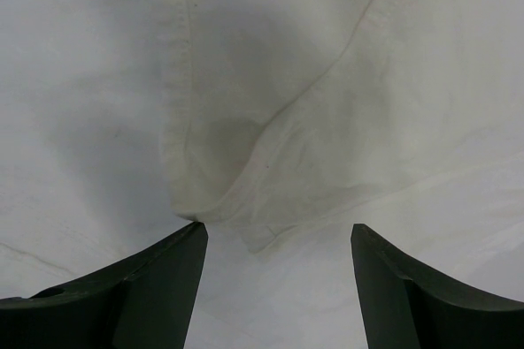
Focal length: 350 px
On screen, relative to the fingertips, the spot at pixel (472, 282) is lower.
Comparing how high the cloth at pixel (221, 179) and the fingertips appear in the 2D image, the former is higher.
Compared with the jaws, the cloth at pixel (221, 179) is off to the left.
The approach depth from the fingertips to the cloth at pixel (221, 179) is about 0.025 m.
